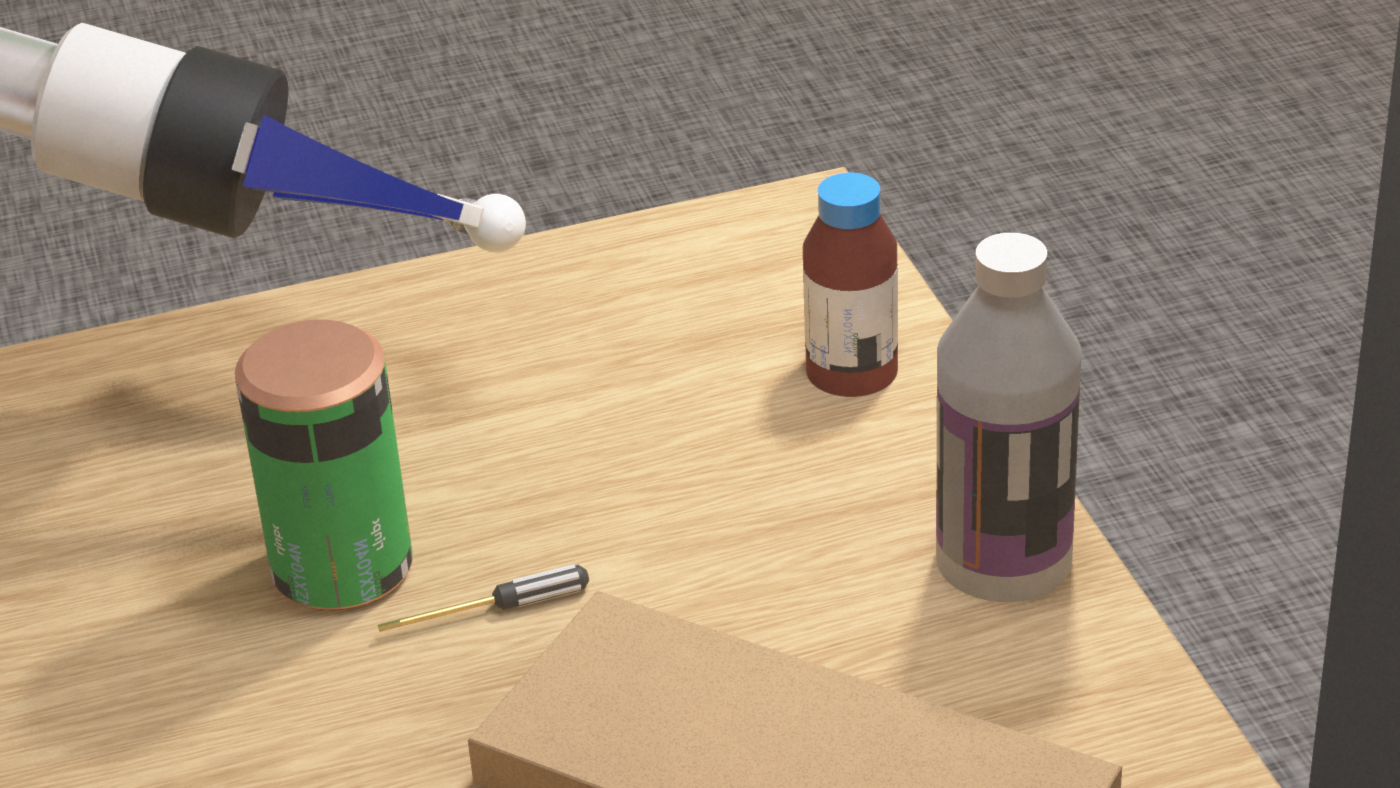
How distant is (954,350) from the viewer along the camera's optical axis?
119.1 centimetres

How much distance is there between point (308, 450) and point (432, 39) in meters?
1.825

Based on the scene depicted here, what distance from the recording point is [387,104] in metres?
2.875

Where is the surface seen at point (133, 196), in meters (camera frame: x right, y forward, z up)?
(-0.267, 1.304, 0.093)

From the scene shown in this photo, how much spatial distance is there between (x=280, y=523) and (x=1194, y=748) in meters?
0.413

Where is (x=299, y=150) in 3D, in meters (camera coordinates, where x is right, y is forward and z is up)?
(-0.183, 1.263, 0.111)

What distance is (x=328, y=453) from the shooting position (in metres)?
1.208

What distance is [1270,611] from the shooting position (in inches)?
85.84

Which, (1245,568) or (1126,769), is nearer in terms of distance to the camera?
(1126,769)

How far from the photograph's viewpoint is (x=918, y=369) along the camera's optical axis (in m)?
1.394

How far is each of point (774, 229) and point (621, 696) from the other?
403 mm

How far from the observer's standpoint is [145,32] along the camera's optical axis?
3023 mm

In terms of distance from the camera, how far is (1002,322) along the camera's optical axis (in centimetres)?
117.5

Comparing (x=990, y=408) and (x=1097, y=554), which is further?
(x=1097, y=554)

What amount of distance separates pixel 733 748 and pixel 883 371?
0.954 ft

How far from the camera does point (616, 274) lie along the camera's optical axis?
1.475 m

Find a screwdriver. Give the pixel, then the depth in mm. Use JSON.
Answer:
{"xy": [513, 594], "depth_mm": 1253}

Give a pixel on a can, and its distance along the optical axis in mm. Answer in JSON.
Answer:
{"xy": [325, 463], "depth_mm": 1211}

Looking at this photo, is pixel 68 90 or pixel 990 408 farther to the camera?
pixel 68 90
